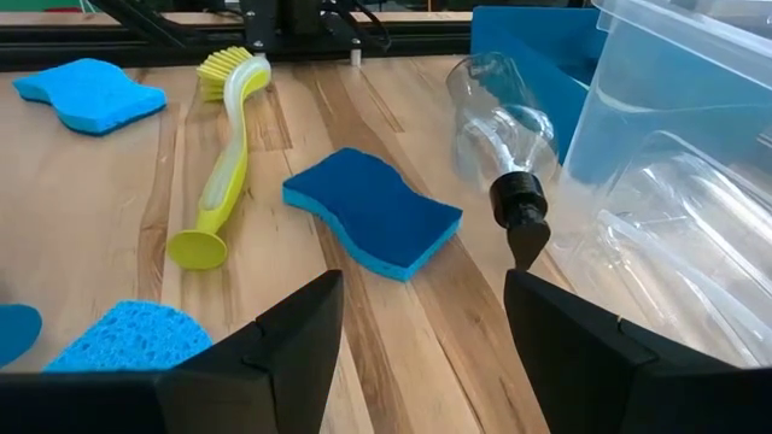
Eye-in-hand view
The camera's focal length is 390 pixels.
Q1. tell me up or down in the wrist image to point at the light blue sponge at (x=146, y=336)
A1. down

Q2. Relative to my fingertips, how far to the side is the light blue sponge at (x=146, y=336) (cm)? Leave out the unit. Use signs: + is left.
A2. +11.8

